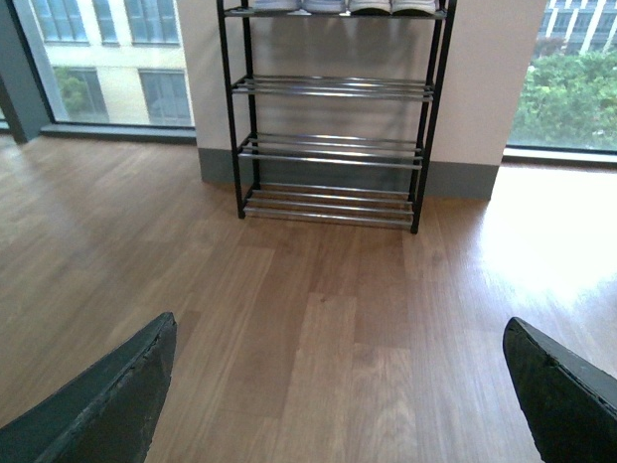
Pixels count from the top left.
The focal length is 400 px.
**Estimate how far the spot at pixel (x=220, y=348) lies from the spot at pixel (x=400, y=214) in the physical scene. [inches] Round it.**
27in

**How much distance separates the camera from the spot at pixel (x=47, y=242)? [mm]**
I'd say 1051mm.

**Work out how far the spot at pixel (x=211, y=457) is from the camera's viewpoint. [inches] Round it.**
It's 22in away.

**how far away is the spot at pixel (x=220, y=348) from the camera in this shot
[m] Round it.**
The spot at pixel (x=220, y=348) sits about 0.74m away.

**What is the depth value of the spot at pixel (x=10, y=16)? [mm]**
Looks like 1598mm.

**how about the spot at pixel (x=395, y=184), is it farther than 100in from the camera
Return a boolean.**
false

